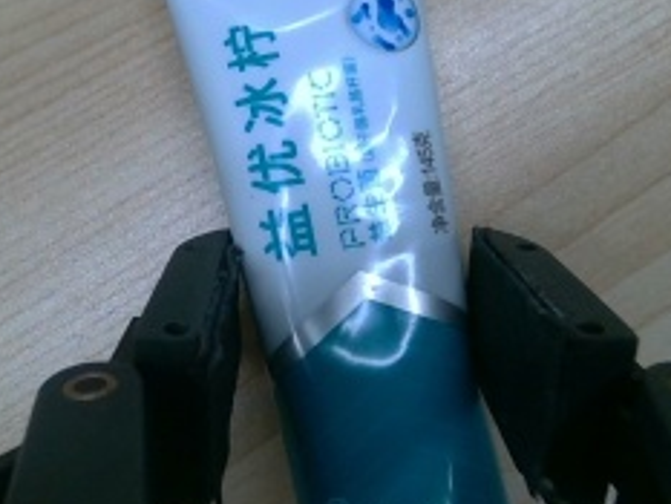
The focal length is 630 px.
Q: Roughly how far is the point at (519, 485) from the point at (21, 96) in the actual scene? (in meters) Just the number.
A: 0.115
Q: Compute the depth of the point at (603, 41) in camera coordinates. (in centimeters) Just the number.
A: 11.5
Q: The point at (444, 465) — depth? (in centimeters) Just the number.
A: 8.0
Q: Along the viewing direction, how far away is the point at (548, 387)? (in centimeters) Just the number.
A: 7.3
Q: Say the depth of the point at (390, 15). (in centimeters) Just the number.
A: 8.7
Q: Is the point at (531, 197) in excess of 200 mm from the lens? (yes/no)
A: no
